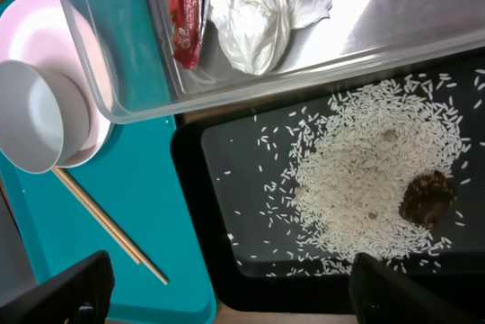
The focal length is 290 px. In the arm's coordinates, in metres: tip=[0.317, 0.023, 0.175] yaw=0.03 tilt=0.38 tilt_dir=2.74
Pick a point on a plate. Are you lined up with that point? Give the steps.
Plate: at (31, 40)
Where the gripper would land: (300, 149)
Gap right in the picture ≈ -0.308 m
Gap up in the picture ≈ 0.101 m
Picture right, in the arm's axes = (cos(yaw), sin(yaw)) = (cos(0.03), sin(0.03)) = (1.000, 0.030)
Picture up, in the arm's axes = (-sin(yaw), cos(yaw)) = (-0.030, 1.000)
Move = gap right × picture right + gap up × picture up = -0.308 × (1.000, 0.030) + 0.101 × (-0.030, 1.000) = (-0.311, 0.092) m
New position = tip + move = (0.317, 0.023) + (-0.311, 0.092) = (0.006, 0.115) m
Distance to move = √((-0.311)² + 0.092²) = 0.324 m
Lined up (within 0.02 m)? 0.324 ≥ 0.02, so no
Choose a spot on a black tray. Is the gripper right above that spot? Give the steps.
Black tray: at (475, 283)
Where the gripper would land: (300, 149)
Gap right in the picture ≈ 0.145 m
Gap up in the picture ≈ -0.094 m
Picture right, in the arm's axes = (cos(yaw), sin(yaw)) = (cos(0.03), sin(0.03)) = (1.000, 0.030)
Picture up, in the arm's axes = (-sin(yaw), cos(yaw)) = (-0.030, 1.000)
Move = gap right × picture right + gap up × picture up = 0.145 × (1.000, 0.030) + (-0.094) × (-0.030, 1.000) = (0.148, -0.090) m
New position = tip + move = (0.317, 0.023) + (0.148, -0.090) = (0.465, -0.067) m
Distance to move = √(0.148² + (-0.090)²) = 0.173 m
Lined up (within 0.02 m)? 0.173 ≥ 0.02, so no
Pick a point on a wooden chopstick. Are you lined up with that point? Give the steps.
Wooden chopstick: at (116, 232)
Where the gripper would land: (300, 149)
Gap right in the picture ≈ -0.215 m
Gap up in the picture ≈ -0.124 m
Picture right, in the arm's axes = (cos(yaw), sin(yaw)) = (cos(0.03), sin(0.03)) = (1.000, 0.030)
Picture up, in the arm's axes = (-sin(yaw), cos(yaw)) = (-0.030, 1.000)
Move = gap right × picture right + gap up × picture up = -0.215 × (1.000, 0.030) + (-0.124) × (-0.030, 1.000) = (-0.211, -0.130) m
New position = tip + move = (0.317, 0.023) + (-0.211, -0.130) = (0.106, -0.107) m
Distance to move = √((-0.211)² + (-0.130)²) = 0.248 m
Lined up (within 0.02 m)? 0.248 ≥ 0.02, so no
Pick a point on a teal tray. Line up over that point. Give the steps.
Teal tray: at (127, 178)
Where the gripper would land: (300, 149)
Gap right in the picture ≈ -0.195 m
Gap up in the picture ≈ -0.053 m
Picture right, in the arm's axes = (cos(yaw), sin(yaw)) = (cos(0.03), sin(0.03)) = (1.000, 0.030)
Picture up, in the arm's axes = (-sin(yaw), cos(yaw)) = (-0.030, 1.000)
Move = gap right × picture right + gap up × picture up = -0.195 × (1.000, 0.030) + (-0.053) × (-0.030, 1.000) = (-0.193, -0.059) m
New position = tip + move = (0.317, 0.023) + (-0.193, -0.059) = (0.124, -0.036) m
Distance to move = √((-0.193)² + (-0.059)²) = 0.202 m
Lined up already (within 0.02 m)? 0.202 ≥ 0.02, so no
